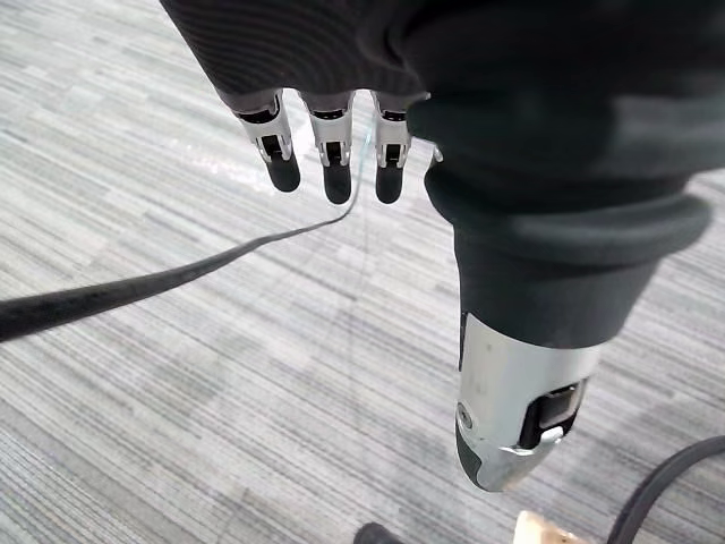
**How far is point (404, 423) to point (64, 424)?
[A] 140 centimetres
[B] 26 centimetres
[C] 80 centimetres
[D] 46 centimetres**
[D]

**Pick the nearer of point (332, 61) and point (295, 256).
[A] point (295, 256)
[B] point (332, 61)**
[B]

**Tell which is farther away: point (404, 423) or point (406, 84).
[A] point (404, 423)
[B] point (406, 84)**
[A]

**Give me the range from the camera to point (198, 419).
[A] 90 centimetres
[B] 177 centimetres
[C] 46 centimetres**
[C]

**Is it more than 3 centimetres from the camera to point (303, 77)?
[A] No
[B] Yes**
[B]

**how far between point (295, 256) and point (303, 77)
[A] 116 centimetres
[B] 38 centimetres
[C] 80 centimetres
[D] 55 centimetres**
[D]

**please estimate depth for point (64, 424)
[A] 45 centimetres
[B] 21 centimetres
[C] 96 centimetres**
[A]

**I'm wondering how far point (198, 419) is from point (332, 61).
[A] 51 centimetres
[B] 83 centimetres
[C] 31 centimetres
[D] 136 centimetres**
[A]

